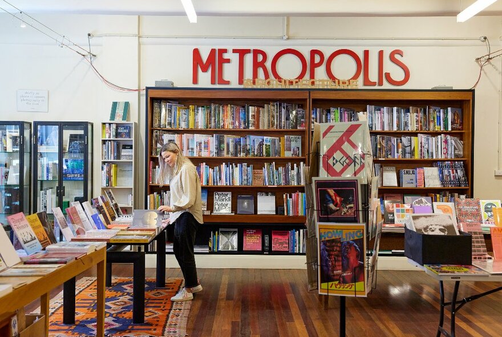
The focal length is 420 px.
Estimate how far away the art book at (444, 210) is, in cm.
461.7
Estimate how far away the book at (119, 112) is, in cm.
614.8
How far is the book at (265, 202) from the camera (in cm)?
607.0
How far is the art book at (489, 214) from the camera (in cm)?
530.1
